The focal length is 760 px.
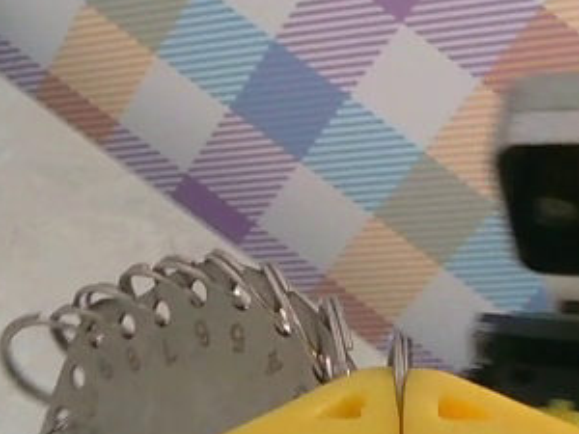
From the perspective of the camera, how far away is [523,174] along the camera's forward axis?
0.489ft

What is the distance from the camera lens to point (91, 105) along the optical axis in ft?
2.634

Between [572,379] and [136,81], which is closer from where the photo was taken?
[572,379]

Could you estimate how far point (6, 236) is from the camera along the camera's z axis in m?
0.603

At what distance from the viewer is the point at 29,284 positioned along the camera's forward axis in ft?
1.909

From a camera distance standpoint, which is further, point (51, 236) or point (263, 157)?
point (263, 157)

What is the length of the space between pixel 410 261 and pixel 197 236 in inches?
8.30

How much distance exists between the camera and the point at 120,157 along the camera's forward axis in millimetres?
819

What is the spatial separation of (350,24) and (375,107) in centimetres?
8.2

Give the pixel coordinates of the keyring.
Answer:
(176, 359)

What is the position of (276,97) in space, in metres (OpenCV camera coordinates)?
(-0.011, -0.116, 0.734)

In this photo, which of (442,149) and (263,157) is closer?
(442,149)

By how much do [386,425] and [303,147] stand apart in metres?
0.676

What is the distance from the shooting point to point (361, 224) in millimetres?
765

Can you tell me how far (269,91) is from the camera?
73.3 centimetres

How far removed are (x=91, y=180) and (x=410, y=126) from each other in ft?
0.949

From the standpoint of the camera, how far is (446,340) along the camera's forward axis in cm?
79.1

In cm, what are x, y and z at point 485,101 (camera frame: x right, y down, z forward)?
(17.8, -10.5, 67.0)
